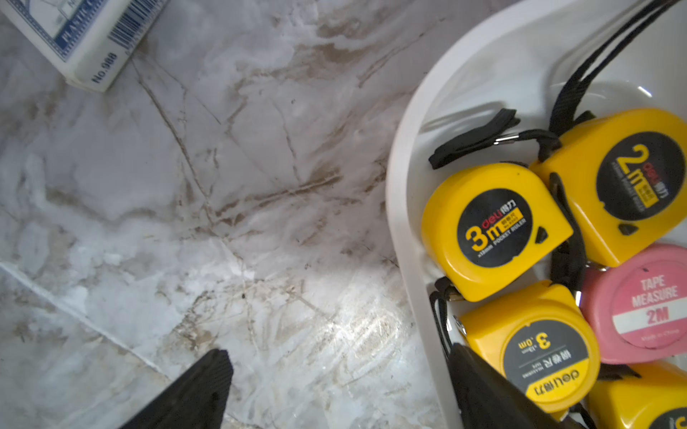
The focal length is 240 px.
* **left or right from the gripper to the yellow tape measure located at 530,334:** Right.
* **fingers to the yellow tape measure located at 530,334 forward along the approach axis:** 0.018 m.
